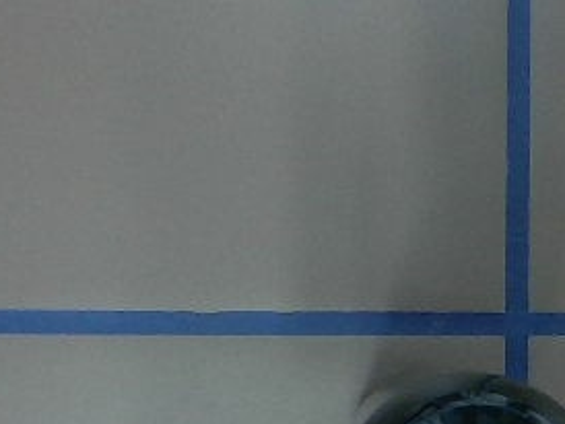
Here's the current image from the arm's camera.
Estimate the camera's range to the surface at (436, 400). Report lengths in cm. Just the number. 22.9
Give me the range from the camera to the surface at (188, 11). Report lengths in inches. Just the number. 16.2
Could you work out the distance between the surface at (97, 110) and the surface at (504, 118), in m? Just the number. 0.167
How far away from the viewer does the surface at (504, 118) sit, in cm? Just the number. 39.6
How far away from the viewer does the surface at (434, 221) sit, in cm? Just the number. 39.3
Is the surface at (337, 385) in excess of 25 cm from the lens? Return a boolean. true
